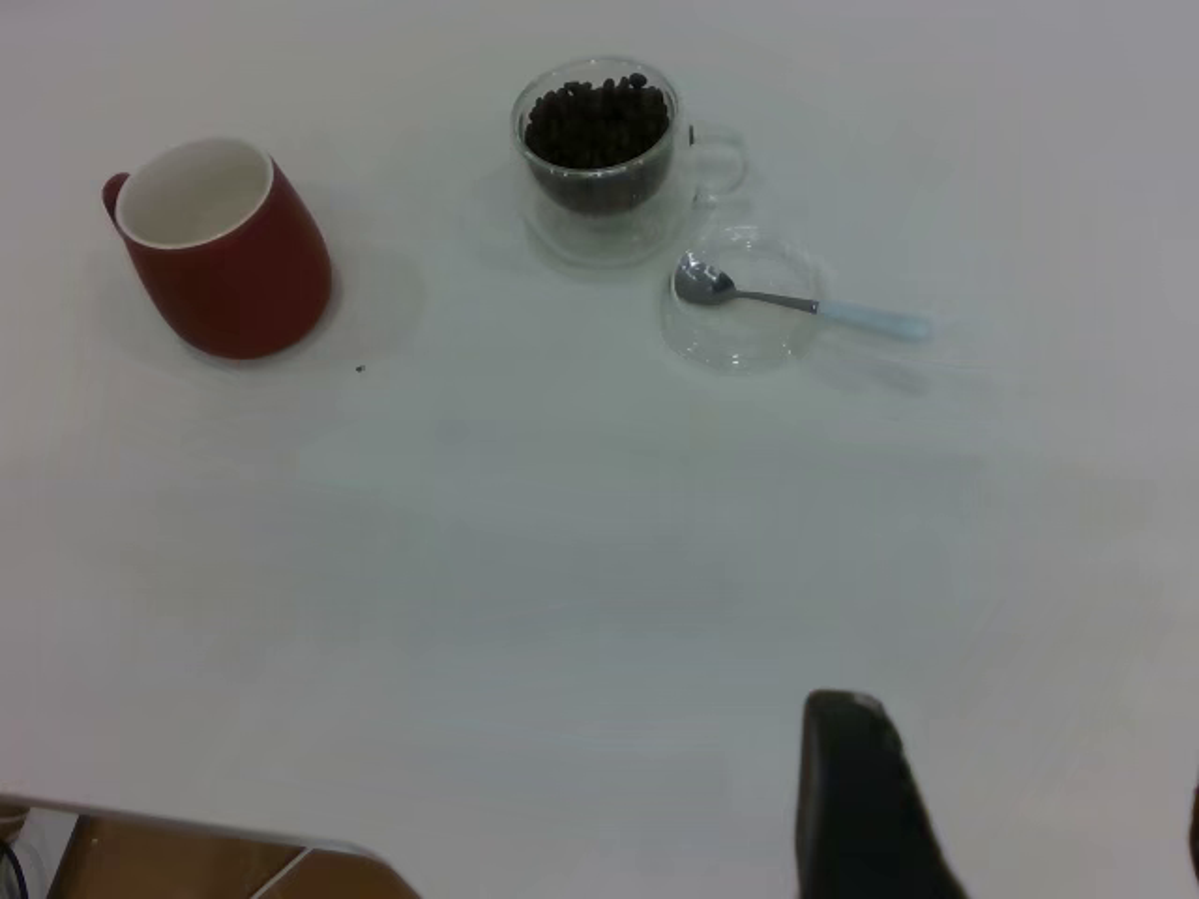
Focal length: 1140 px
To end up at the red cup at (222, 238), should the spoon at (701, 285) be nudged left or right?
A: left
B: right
A
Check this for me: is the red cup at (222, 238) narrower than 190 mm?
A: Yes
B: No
A
